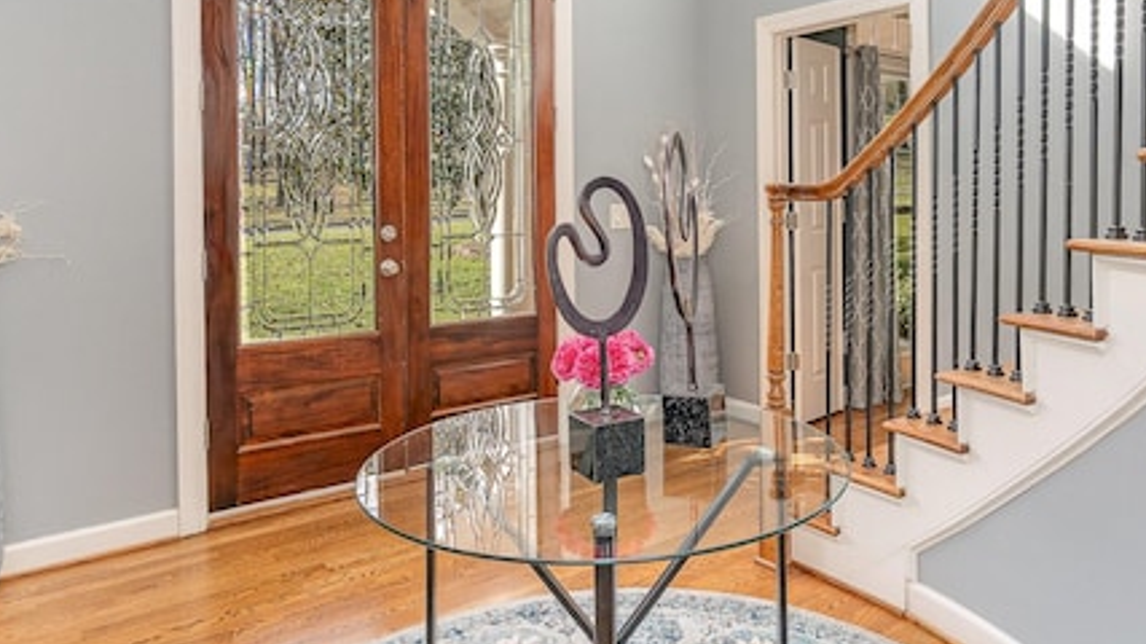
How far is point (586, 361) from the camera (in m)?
1.75
